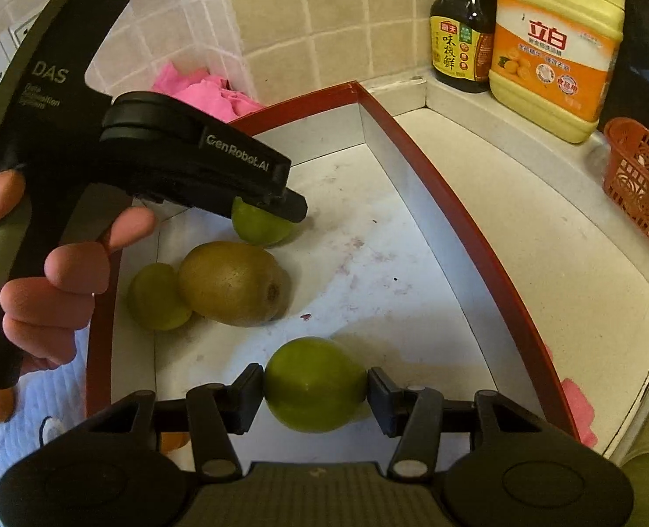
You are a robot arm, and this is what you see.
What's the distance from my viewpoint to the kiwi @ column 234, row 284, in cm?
about 17.6cm

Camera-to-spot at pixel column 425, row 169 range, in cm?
about 17.6cm

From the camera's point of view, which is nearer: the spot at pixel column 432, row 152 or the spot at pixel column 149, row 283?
the spot at pixel column 149, row 283

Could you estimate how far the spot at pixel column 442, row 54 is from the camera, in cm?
about 34.2cm

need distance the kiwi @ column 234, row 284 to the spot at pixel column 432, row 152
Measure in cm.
about 28.8cm

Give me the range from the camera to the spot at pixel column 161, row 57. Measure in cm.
about 36.3cm

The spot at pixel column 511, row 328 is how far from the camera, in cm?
about 12.8cm

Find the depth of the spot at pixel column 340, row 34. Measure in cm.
about 29.9cm

